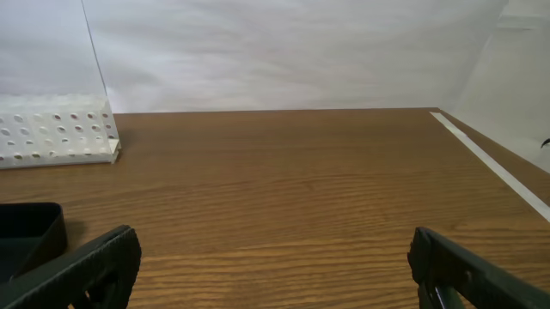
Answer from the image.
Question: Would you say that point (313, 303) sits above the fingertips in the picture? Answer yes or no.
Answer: no

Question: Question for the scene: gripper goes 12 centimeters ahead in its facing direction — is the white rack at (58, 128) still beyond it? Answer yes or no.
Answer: yes

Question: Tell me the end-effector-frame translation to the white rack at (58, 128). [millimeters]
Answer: left 309, then down 76, then forward 286

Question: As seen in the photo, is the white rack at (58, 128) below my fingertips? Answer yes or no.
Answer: no

